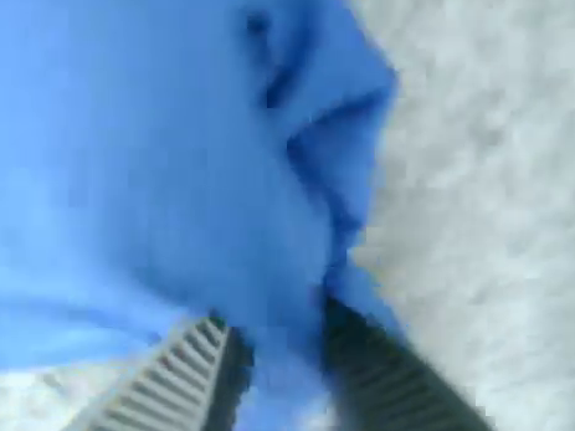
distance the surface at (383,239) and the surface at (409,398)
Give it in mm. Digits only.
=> 128
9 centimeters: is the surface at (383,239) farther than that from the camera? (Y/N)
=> Y
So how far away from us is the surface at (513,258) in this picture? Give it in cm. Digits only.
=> 22.1
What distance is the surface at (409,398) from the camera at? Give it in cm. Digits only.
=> 9.5
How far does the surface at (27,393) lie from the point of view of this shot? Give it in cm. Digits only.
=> 24.6
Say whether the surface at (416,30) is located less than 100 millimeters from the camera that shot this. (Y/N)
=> N
